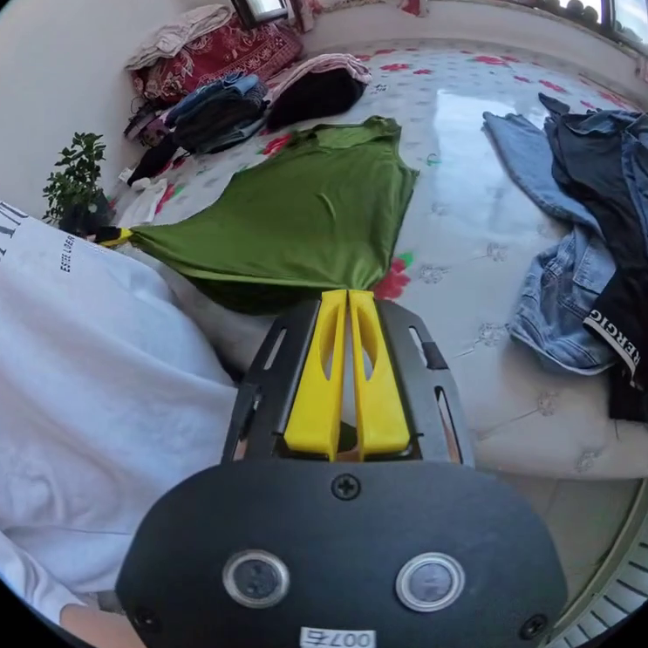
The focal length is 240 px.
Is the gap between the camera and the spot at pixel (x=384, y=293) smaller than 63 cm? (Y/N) Y
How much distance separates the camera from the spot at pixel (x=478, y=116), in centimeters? approximately 40 cm
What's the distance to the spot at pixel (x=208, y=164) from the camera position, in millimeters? approximately 669 mm
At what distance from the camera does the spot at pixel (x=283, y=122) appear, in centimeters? approximately 60 cm
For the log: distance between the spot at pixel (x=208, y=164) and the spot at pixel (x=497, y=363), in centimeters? approximately 94 cm
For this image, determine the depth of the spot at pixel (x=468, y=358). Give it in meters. approximately 0.26 m
